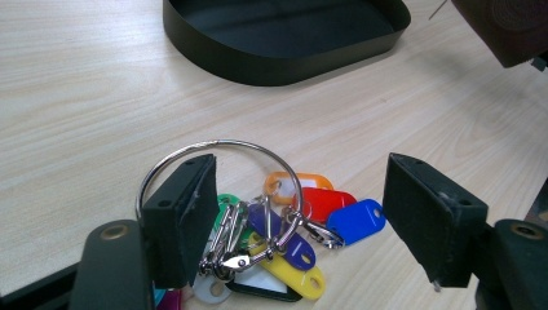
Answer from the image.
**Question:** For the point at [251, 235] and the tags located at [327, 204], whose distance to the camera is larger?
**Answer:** tags located at [327, 204]

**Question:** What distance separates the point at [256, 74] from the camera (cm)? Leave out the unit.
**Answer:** 21.8

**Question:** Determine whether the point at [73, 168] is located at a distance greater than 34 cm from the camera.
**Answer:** no

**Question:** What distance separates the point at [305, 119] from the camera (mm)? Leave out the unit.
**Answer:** 223

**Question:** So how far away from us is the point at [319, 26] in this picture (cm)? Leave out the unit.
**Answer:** 31.1

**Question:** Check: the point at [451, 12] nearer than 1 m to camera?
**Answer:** yes

